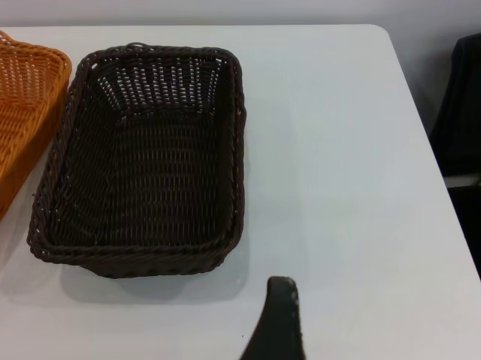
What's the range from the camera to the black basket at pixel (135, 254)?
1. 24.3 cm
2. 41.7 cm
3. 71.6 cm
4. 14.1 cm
2. 41.7 cm
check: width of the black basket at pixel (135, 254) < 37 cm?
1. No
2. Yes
2. Yes
